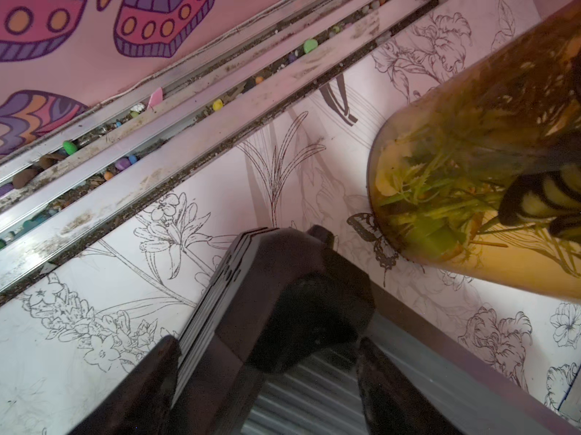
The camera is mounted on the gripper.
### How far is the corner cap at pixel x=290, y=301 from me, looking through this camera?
8.9 cm from the camera.

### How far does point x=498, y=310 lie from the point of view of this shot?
It's 26.7 cm away.

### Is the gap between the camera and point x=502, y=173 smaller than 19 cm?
Yes.

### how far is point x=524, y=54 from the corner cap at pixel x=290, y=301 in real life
Approximately 15.3 cm.

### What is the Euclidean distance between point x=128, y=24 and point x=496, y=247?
Best guess: 24.7 cm.

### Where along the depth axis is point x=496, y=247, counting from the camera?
Estimated at 14.5 cm.

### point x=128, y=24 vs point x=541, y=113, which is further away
Point x=128, y=24, I'd say.

